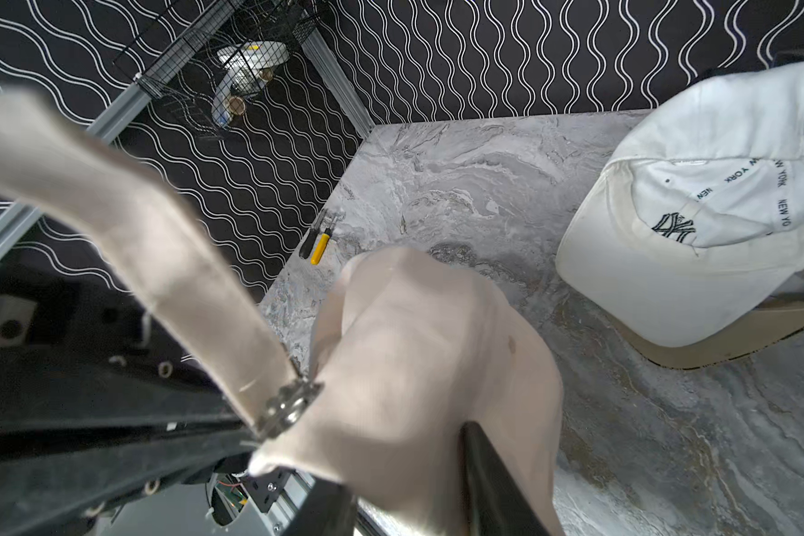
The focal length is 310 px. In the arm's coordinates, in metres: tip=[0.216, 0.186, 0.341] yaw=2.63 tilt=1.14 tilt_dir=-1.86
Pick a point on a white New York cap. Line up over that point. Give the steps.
White New York cap: pixel (724, 201)
Where the gripper would land: (417, 440)
Offset right in the image: about 0.232 m
Offset up in the image: about 0.213 m
Image right, in the arm's axes = (cos(yaw), sin(yaw)) = (cos(2.63), sin(2.63)) = (-0.872, 0.490)
Image up, in the arm's axes = (-sin(yaw), cos(yaw)) = (-0.490, -0.872)
Move = offset right * image right + offset up * image up = 0.232 * (-0.872, 0.490) + 0.213 * (-0.490, -0.872) = (-0.307, -0.072) m
Goal = tip + move = (0.216, 0.186) + (-0.307, -0.072) = (-0.091, 0.114) m
Length of the move = sqrt((-0.307)^2 + (-0.072)^2) = 0.315 m
Lined up already (within 0.02 m)? 0.315 >= 0.02, so no
